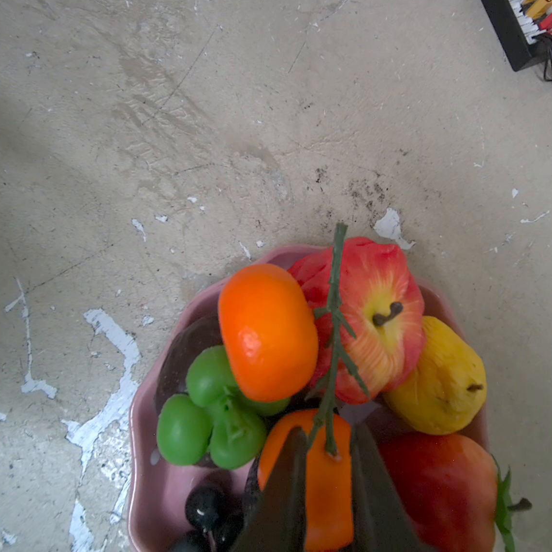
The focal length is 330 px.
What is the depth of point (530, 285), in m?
0.248
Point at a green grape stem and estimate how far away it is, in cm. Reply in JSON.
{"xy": [338, 322], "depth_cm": 12.2}
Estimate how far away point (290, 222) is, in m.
0.207
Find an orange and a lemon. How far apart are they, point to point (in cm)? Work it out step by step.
Orange: at (327, 489), depth ≈ 10.5 cm
Lemon: at (440, 378), depth ≈ 15.3 cm
Offset in the image plane ≈ 5.6 cm
Depth offset = 15.3 - 10.5 = 4.8 cm
Straight-line distance = sqrt(offset in the image plane^2 + depth offset^2) = sqrt(5.6^2 + 4.8^2) = 7.4 cm
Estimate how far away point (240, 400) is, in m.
0.121
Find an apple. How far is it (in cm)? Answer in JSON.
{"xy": [384, 324], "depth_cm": 13.3}
